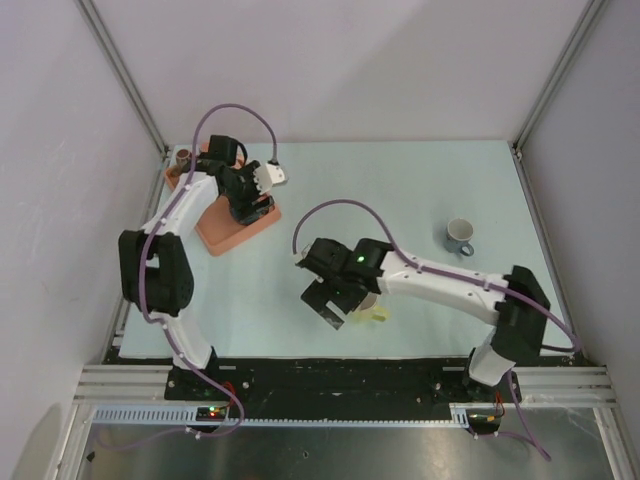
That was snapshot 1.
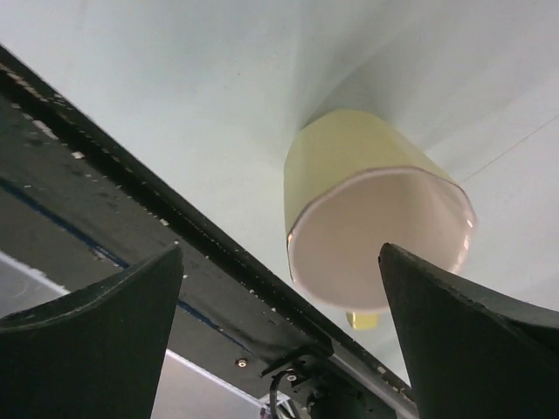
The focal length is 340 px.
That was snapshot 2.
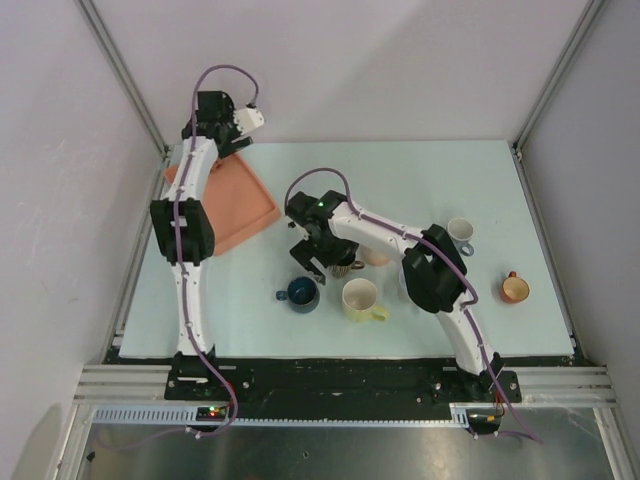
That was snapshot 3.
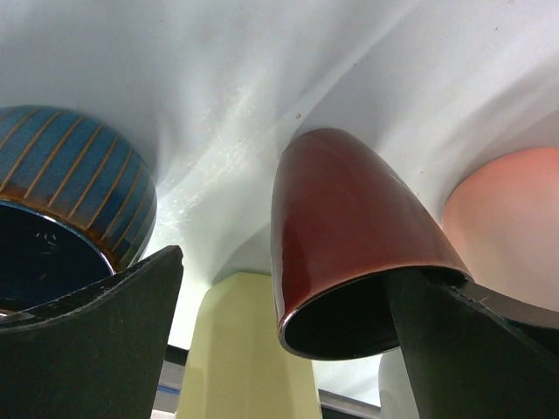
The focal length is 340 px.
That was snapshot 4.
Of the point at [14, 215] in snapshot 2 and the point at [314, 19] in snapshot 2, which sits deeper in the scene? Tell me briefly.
The point at [14, 215] in snapshot 2, it's more distant.
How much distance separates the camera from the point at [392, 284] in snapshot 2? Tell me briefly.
Somewhere near 133 millimetres.
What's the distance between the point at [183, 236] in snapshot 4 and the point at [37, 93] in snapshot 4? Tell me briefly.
Somewhere around 102 millimetres.
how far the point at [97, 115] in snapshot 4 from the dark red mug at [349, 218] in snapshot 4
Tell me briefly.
roughly 122 millimetres
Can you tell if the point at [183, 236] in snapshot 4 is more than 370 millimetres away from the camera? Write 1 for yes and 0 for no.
0
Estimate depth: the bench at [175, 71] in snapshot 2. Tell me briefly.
Roughly 212 millimetres.
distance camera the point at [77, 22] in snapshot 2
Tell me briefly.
Somewhere near 197 millimetres.
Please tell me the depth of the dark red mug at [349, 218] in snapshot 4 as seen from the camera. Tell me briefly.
Its depth is about 107 millimetres.
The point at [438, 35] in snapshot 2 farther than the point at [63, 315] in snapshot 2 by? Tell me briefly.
Estimated 132 millimetres.
